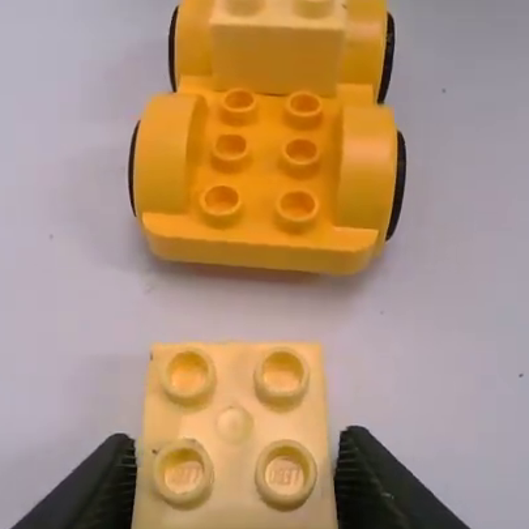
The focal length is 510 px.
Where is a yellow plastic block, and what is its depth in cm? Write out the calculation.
Location: (234, 496)
Opposite edges: (139, 463), (329, 463)
Apparent size = 329 - 139 = 190 px
Actual size: about 3.1 cm
Depth = focal length * actual size / apparent size = 510 * 3.1 / 190 = 8.3 cm
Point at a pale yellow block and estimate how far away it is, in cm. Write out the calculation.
Location: (278, 17)
Opposite edges: (210, 26), (345, 26)
Apparent size = 345 - 210 = 135 px
Actual size: about 3.1 cm
Depth = focal length * actual size / apparent size = 510 * 3.1 / 135 = 11.7 cm
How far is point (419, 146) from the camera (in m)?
0.150
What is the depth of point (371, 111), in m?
0.111
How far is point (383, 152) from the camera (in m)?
0.104
